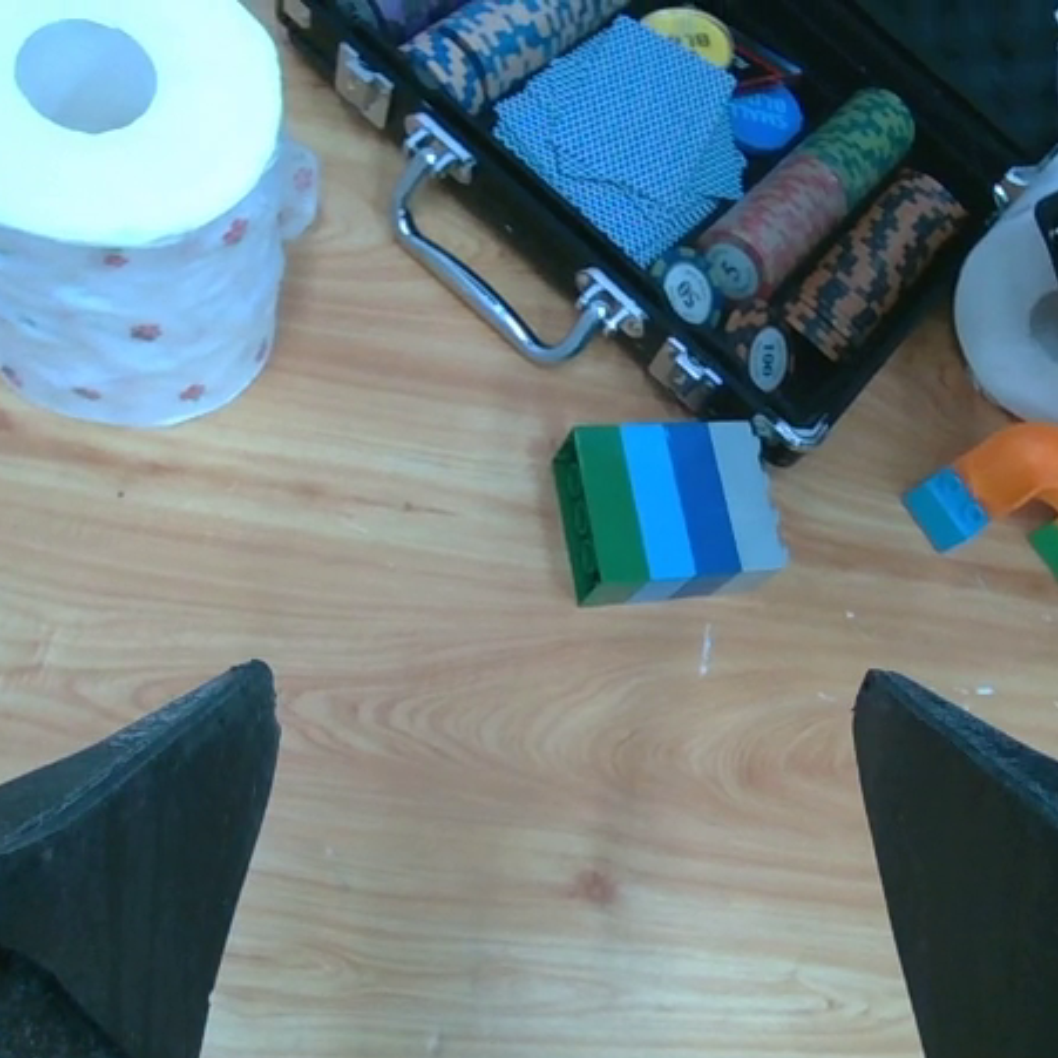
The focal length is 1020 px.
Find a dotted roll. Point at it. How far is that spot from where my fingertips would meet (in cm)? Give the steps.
Where the fingertips would meet: at (564, 690), depth ≈ 14.9 cm
Dotted roll: at (904, 228), depth ≈ 46.4 cm
Forward = object depth - fingertip depth = 46.4 - 14.9 = 31.5 cm
Right of the fingertips ≈ 15.3 cm
Down from the fingertips ≈ -17.5 cm
Straight-line distance = √(forward² + right² + down²) = √(31.5² + 15.3² + (-17.5)²) = 39.1 cm
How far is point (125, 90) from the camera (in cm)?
29.9
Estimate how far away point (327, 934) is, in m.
0.336
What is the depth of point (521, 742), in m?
0.376
